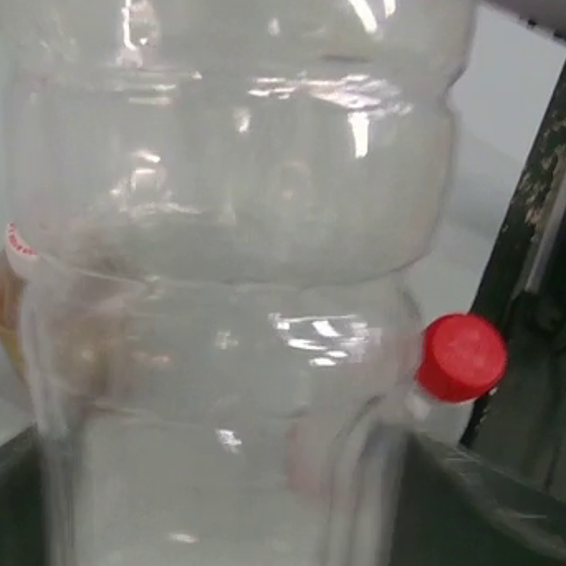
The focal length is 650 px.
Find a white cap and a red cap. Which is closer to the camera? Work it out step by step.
White cap: at (20, 254), depth ≈ 27.8 cm
Red cap: at (465, 353), depth ≈ 23.8 cm
Comparison: 23.8 < 27.8
Closer to the camera: red cap
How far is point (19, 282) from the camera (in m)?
0.298
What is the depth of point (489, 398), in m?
0.478
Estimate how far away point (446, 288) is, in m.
0.518
